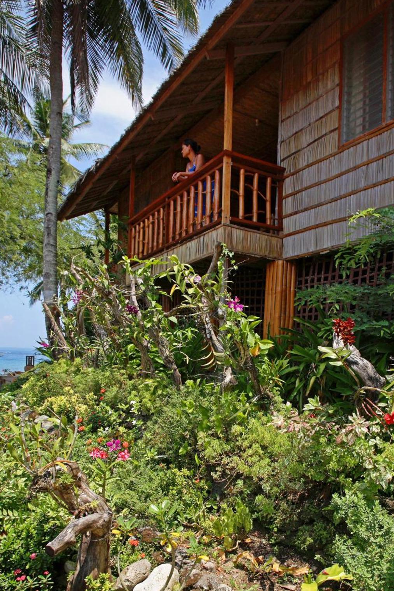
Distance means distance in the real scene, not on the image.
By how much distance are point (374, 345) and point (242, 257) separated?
2.71 metres

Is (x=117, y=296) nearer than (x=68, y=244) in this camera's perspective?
Yes

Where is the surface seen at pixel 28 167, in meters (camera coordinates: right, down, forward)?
(-6.54, -4.97, 19.02)

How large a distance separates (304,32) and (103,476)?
636cm

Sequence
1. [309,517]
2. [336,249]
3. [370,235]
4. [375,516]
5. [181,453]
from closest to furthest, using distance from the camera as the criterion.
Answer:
[375,516], [309,517], [181,453], [370,235], [336,249]

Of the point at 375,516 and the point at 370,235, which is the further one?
the point at 370,235

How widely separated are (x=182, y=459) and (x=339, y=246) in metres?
3.15

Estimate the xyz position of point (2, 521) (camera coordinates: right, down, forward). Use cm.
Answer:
(-135, 157, 324)

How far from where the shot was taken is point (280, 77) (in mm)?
7473

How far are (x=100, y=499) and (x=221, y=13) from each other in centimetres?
553

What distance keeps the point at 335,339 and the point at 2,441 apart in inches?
124

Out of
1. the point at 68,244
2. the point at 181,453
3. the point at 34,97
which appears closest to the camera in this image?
the point at 181,453

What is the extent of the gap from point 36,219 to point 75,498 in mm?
17988

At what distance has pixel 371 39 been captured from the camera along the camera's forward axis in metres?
5.60

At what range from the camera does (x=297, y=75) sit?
22.3ft

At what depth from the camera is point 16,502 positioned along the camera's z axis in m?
3.46

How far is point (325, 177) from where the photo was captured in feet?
19.6

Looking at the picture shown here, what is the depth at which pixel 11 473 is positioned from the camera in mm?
3639

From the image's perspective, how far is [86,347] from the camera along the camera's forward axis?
8403mm

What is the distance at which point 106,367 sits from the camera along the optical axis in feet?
22.9

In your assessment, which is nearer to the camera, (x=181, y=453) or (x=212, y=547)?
(x=212, y=547)

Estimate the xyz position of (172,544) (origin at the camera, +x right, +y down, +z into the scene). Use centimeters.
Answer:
(-15, 155, 283)

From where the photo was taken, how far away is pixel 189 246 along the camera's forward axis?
22.7 feet
